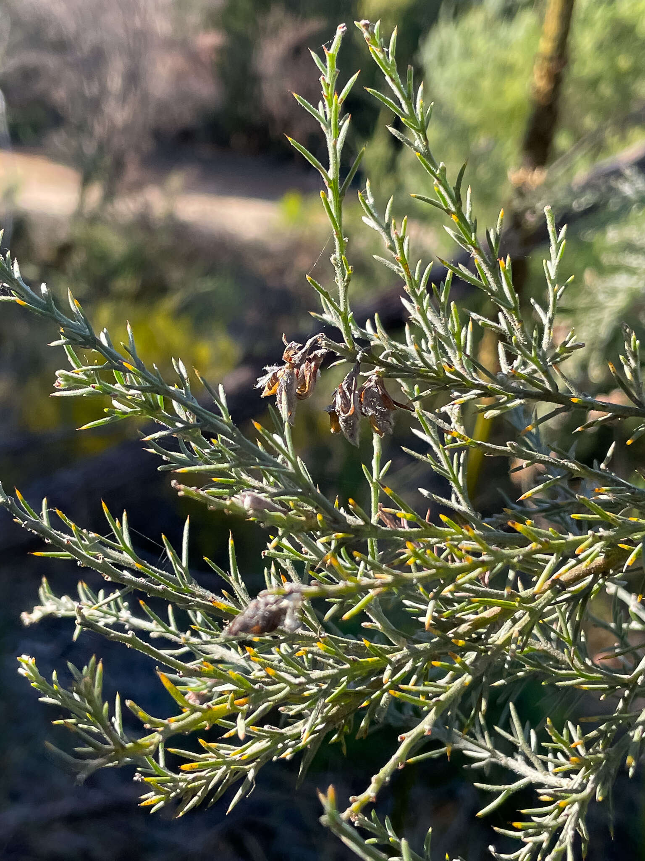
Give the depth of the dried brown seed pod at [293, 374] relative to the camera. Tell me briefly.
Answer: 149 millimetres.
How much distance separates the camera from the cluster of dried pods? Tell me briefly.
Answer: Close to 149 millimetres.
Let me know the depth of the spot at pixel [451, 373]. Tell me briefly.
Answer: That's 155 millimetres.
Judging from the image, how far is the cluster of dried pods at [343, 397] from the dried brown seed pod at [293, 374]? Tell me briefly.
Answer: ~9 millimetres
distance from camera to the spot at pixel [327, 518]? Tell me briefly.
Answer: Roughly 153 millimetres from the viewpoint.
